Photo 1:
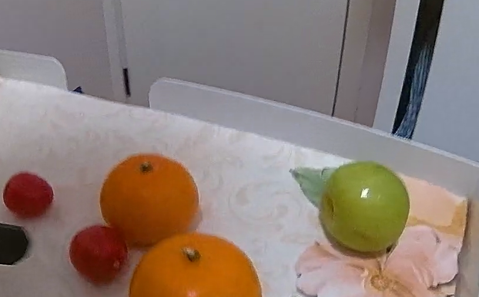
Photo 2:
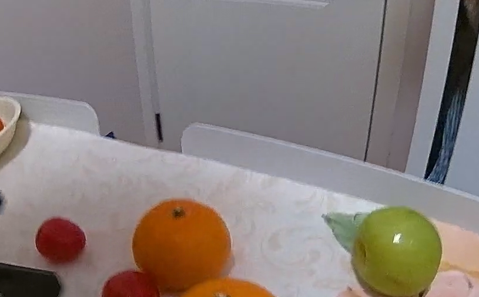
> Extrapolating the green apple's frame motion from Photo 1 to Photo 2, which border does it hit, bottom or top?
Bottom.
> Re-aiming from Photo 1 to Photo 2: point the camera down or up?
Up.
